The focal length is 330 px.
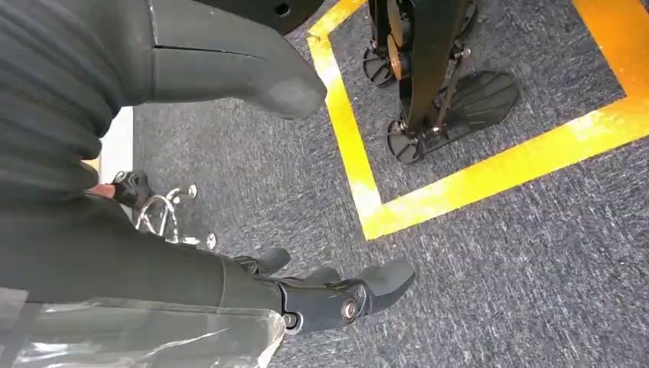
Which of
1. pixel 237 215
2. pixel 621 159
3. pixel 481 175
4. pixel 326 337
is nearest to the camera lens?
pixel 621 159

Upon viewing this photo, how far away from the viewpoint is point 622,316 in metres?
0.416

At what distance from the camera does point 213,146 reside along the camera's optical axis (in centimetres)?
104.7

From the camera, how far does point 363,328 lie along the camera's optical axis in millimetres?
637

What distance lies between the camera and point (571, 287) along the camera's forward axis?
45.1 centimetres

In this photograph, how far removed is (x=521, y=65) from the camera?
1.734 feet

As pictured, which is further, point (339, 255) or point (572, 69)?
point (339, 255)

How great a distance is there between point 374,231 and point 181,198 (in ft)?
2.478

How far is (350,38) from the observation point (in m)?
0.753

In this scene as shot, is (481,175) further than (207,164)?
No

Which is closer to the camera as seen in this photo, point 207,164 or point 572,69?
point 572,69

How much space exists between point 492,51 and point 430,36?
0.286 meters

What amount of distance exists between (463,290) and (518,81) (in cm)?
34.8

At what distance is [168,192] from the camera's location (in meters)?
1.178

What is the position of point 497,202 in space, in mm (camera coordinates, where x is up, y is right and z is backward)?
(-25, 274, -525)

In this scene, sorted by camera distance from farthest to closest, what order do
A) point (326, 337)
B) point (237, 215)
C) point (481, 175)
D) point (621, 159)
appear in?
point (237, 215), point (326, 337), point (481, 175), point (621, 159)

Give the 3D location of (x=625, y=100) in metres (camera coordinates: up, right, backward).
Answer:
(0.117, 0.407, -0.444)

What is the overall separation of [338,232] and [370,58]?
0.371 m

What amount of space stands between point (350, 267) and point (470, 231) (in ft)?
0.813

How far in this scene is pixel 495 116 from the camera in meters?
0.534

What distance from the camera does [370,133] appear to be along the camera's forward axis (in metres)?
0.689

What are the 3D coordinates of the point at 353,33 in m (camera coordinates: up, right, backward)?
(0.347, 0.065, -0.748)

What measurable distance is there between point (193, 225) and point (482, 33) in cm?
93.7
